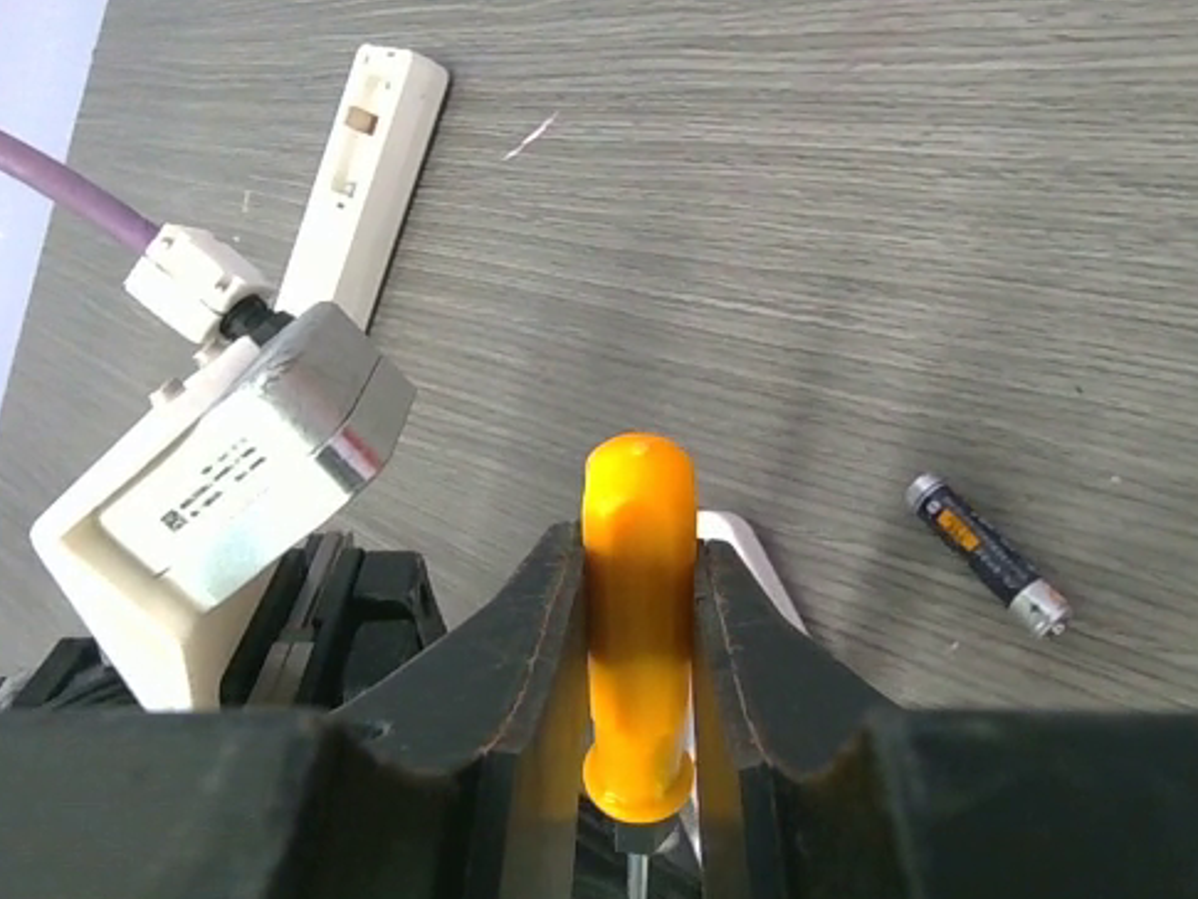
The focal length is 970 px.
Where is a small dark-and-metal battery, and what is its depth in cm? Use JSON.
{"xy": [937, 505], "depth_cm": 21.2}
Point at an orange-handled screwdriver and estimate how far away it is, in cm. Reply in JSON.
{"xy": [640, 492], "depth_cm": 12.6}
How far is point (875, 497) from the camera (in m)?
0.230
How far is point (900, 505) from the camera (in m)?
0.226
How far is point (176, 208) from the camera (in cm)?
48.4
